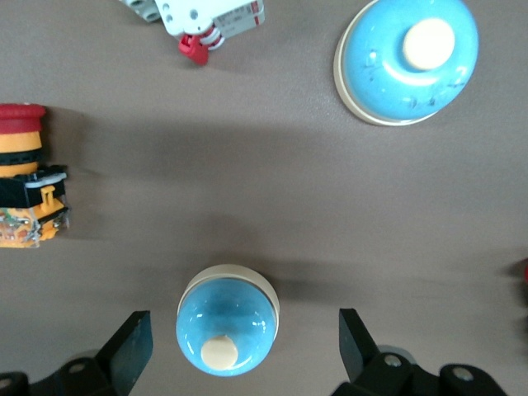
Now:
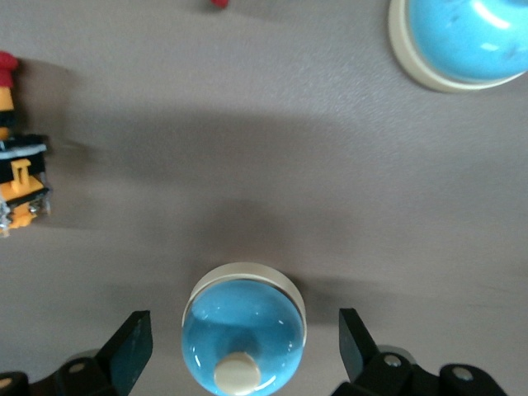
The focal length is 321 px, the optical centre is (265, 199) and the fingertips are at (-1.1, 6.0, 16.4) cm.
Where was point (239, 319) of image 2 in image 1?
[222, 310]
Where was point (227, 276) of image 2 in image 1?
[213, 276]
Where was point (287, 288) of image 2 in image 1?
[262, 284]
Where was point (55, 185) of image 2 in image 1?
[73, 204]
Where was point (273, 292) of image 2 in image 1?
[249, 288]
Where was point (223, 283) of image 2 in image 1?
[210, 281]
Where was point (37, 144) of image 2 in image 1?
[59, 173]
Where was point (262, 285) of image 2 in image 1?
[240, 283]
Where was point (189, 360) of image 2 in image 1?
[182, 345]
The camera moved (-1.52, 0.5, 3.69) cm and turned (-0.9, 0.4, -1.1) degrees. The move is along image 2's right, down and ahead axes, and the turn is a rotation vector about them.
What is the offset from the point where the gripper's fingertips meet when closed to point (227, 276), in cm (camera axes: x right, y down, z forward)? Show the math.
In image 1: (213, 276)
Lens distortion: small
Corrected for the turn = (213, 276) rotated by (0.9, -0.4, 1.1) degrees = (209, 270)
Parallax in x = 209 - 227 = -18 px
Pixels from centre = 209 - 265 = -56 px
Depth = (focal length * move right - pixels from centre * move ahead) / parallax = (321 * (-1.52) - (-56) * 3.69) / (-18) = (-487.92 - (-206.64)) / (-18) = -281.28 / (-18) = 15.6 cm
Right of the camera = (x - centre x) * depth / focal length = (227 - 265) * 15.6 / 321 = -1.8 cm
Down from the camera = (y - centre y) * depth / focal length = (276 - 199) * 15.6 / 321 = 3.7 cm
From the fingertips = (right, down, depth) - fingertips = (-1.8, 3.7, 15.6) - (-1.1, 6.0, 16.4) = (-0.7, -2.3, -0.8) cm
Between the fingers? no
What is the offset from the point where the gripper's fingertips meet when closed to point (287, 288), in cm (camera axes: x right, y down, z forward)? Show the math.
In image 1: (262, 284)
Lens distortion: small
Corrected for the turn = (262, 284) rotated by (0.9, -0.4, 1.1) degrees = (258, 279)
Parallax in x = 258 - 287 = -29 px
Pixels from centre = 258 - 265 = -7 px
Depth = (focal length * move right - pixels from centre * move ahead) / parallax = (321 * (-1.52) - (-7) * 3.69) / (-29) = (-487.92 - (-25.83)) / (-29) = -462.09 / (-29) = 15.9 cm
Right of the camera = (x - centre x) * depth / focal length = (287 - 265) * 15.9 / 321 = 1.1 cm
Down from the camera = (y - centre y) * depth / focal length = (288 - 199) * 15.9 / 321 = 4.4 cm
From the fingertips = (right, down, depth) - fingertips = (1.1, 4.4, 15.9) - (-1.1, 6.0, 16.4) = (2.2, -1.6, -0.5) cm
Between the fingers? maybe
